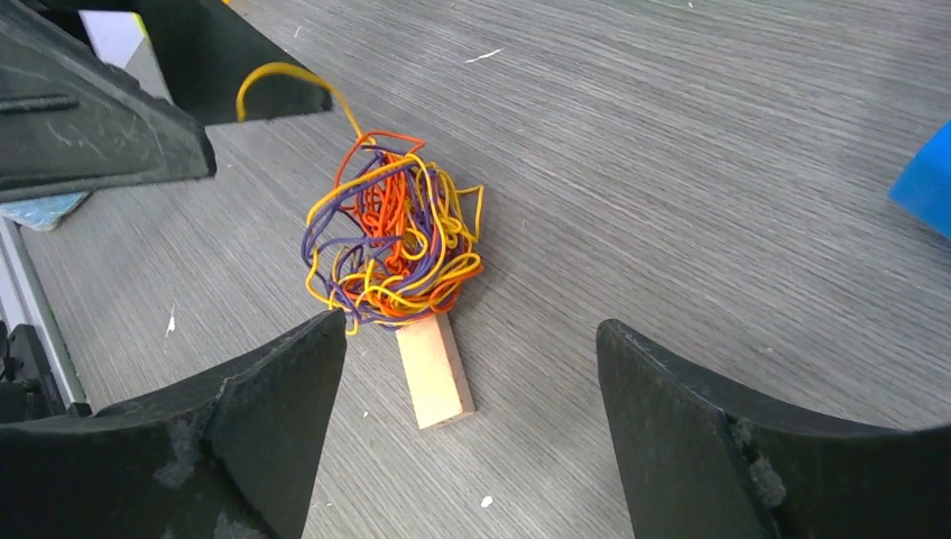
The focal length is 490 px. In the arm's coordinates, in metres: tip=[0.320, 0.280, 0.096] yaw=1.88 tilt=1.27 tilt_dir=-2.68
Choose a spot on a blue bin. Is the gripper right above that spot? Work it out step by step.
Blue bin: at (920, 193)
Going straight down, the gripper lands at: (552, 365)
Gap right in the picture ≈ 0.129 m
Gap up in the picture ≈ 0.035 m
Picture right, in the arm's axes = (cos(yaw), sin(yaw)) = (cos(1.88), sin(1.88)) = (-0.304, 0.953)
Picture up, in the arm's axes = (-sin(yaw), cos(yaw)) = (-0.953, -0.304)
Move = gap right · picture right + gap up · picture up = 0.129 · (-0.304, 0.953) + 0.035 · (-0.953, -0.304) = (-0.073, 0.112) m
Goal = tip + move = (0.320, 0.280) + (-0.073, 0.112) = (0.247, 0.392) m
Length of the move = √((-0.073)² + 0.112²) = 0.134 m
Lined up (within 0.02 m)? 0.134 ≥ 0.02, so no
